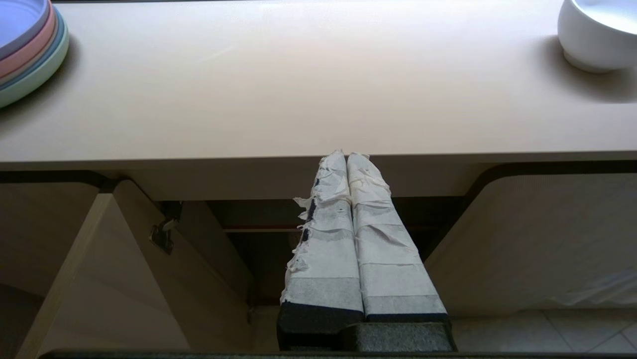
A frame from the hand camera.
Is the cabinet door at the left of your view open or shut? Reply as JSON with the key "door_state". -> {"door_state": "open"}
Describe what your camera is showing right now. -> My gripper's two fingers, wrapped in frayed white tape, point toward a pale countertop with stacked colored dishes at the left and a white bowl at the right, above a cabinet with an open door.
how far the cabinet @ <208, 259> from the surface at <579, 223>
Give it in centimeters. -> 55.4 centimeters
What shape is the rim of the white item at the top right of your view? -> Round, curved
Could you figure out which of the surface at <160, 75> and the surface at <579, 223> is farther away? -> The surface at <579, 223>
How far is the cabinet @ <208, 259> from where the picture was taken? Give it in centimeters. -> 56.5 centimeters
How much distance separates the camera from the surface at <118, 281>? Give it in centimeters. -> 32.7 centimeters
